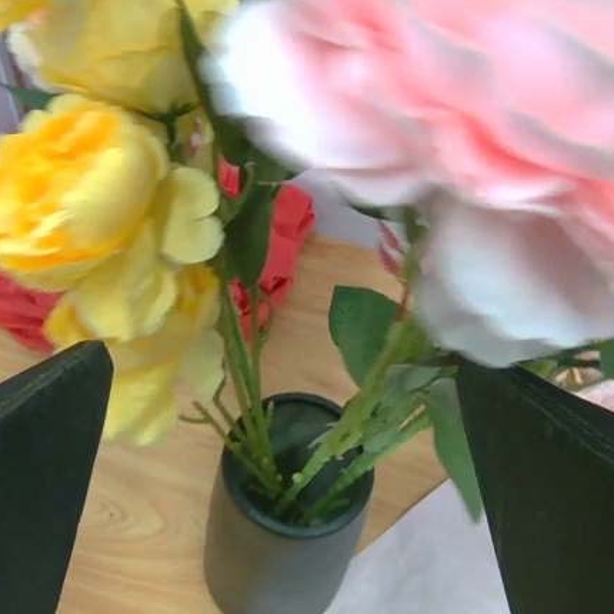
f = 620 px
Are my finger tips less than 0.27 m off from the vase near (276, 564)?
Yes.
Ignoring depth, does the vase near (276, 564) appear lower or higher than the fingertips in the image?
Lower.
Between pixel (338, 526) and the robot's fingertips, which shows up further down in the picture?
Pixel (338, 526).
